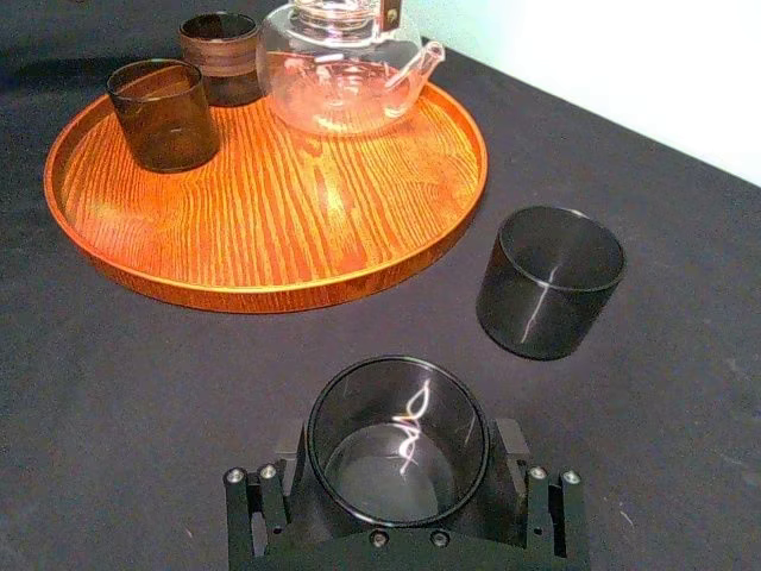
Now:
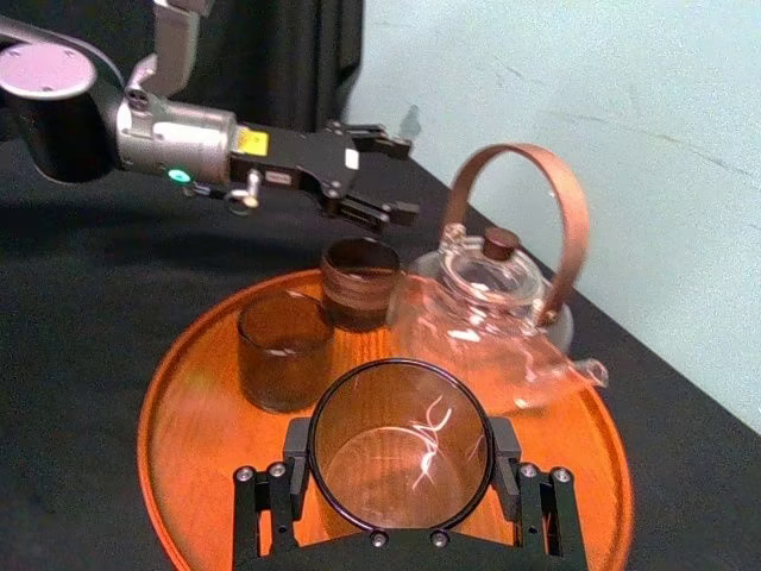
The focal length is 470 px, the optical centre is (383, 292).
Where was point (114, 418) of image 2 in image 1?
[24, 208]
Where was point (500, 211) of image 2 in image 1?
out of view
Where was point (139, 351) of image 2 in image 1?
[26, 160]
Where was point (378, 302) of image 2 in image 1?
[246, 65]
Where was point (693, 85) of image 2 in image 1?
out of view
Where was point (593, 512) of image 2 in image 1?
[463, 178]
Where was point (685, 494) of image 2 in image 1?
[535, 156]
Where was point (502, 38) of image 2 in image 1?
out of view
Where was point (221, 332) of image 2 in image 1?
[104, 129]
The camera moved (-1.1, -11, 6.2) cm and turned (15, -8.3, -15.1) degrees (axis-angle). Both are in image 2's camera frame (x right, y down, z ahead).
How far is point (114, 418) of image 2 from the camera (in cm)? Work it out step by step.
Same point in image 1: (24, 208)
Lens distortion: small
Without the rotation = (24, 208) rotated by (-15, 8.3, 15.1) degrees = (145, 261)
Parallax in y = 261 - 418 = -157 px
Pixels from centre = 261 - 292 = -31 px
Depth = (focal length * move down - pixels from centre * move ahead) / parallax = (470 * (-11) - (-31) * 6.2) / (-157) = (-5170 - (-192.2)) / (-157) = -4977.8 / (-157) = 31.7 cm
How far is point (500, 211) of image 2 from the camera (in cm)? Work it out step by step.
Same point in image 1: out of view, so can't triangulate
Depth ≈ 63.8 cm
